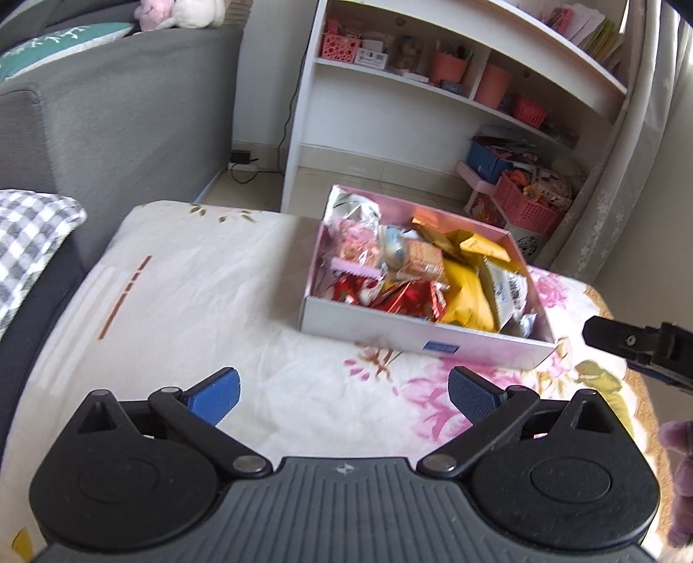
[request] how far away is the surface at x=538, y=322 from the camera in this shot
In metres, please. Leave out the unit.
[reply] 0.303
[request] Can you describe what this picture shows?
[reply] A two-fingered gripper faces an open box of wrapped packets on a flower-patterned cloth, with a sofa and white shelves in the background.
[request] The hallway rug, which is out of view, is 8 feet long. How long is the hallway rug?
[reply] The hallway rug is 8 feet long.
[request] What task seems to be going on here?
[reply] Picking up or sorting packaged items
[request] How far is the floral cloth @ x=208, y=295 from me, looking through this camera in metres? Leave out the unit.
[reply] 0.279
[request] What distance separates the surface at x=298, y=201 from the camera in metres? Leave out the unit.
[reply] 1.007
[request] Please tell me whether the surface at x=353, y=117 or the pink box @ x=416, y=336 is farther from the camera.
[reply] surface at x=353, y=117
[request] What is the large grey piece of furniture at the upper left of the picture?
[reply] A sofa
